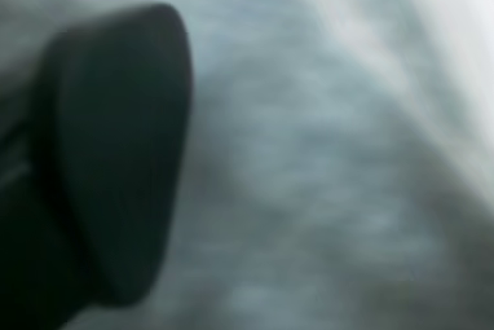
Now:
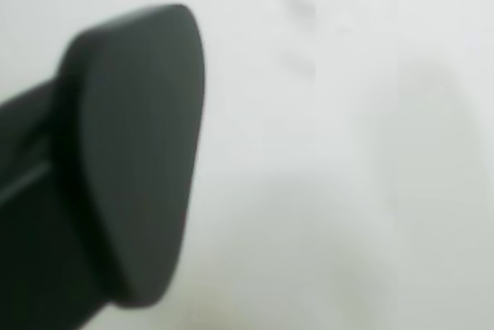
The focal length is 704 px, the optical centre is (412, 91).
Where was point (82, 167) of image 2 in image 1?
on the gripper
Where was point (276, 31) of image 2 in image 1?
out of view
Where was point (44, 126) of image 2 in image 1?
on the gripper
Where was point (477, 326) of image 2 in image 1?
out of view
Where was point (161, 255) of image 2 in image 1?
on the gripper
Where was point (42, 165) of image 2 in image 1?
on the gripper
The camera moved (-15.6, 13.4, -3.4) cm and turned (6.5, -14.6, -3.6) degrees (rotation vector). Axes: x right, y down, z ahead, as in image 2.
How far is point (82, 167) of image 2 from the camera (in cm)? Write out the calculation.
Match in image 1: it moves with the camera, so can't triangulate
Depth by eye ≈ 7.9 cm
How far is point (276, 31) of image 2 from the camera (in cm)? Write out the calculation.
Match in image 1: out of view, so can't triangulate
Depth by eye ≈ 19.5 cm
